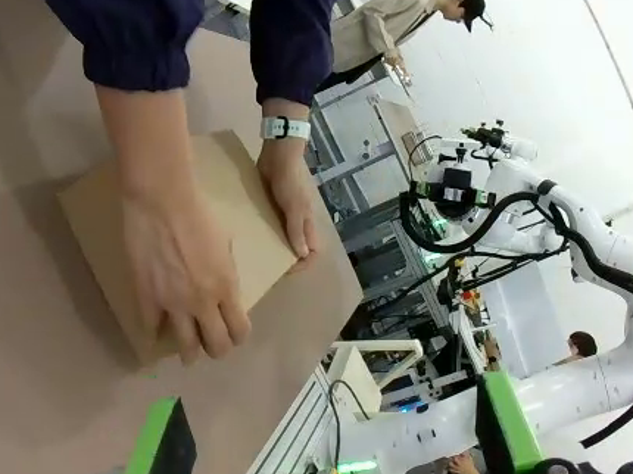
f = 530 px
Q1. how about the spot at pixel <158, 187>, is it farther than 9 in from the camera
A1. yes

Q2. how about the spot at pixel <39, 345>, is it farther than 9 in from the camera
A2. yes

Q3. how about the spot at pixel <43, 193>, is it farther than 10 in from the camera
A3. yes

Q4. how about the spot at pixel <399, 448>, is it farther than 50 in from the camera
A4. no

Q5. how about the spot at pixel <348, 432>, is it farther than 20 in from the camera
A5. yes

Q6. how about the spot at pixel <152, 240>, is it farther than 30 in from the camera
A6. no

